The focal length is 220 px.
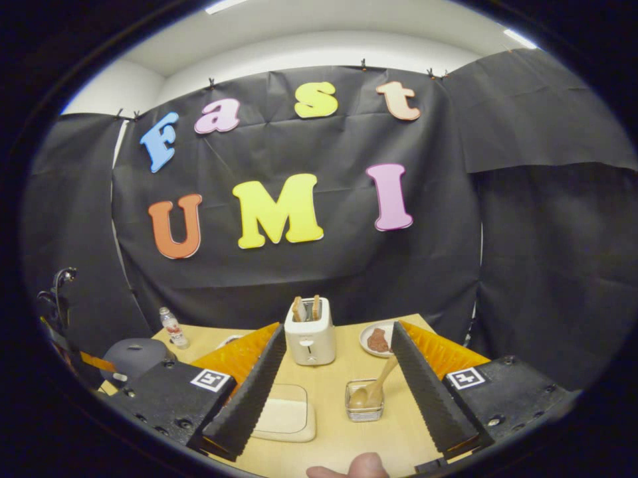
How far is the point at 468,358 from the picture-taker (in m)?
0.073

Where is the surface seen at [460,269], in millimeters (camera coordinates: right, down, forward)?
(662, 162, 837)

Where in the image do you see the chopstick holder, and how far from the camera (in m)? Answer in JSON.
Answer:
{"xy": [364, 401], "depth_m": 0.293}

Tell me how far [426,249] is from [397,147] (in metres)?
0.525

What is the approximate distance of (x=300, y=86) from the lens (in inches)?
31.50

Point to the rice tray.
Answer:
(284, 419)

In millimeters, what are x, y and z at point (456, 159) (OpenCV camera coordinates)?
(652, -443, 807)

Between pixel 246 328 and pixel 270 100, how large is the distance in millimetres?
1202

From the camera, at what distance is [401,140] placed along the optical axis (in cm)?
81.9

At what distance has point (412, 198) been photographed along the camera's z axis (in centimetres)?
83.1

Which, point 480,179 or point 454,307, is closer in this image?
point 480,179

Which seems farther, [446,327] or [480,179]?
[446,327]

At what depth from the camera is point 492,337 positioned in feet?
2.189

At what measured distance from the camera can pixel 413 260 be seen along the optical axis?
851 millimetres

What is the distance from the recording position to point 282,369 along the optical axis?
51.2cm

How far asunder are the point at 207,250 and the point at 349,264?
23.96 inches

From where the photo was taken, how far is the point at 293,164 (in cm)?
84.2

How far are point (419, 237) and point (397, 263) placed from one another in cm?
16.1
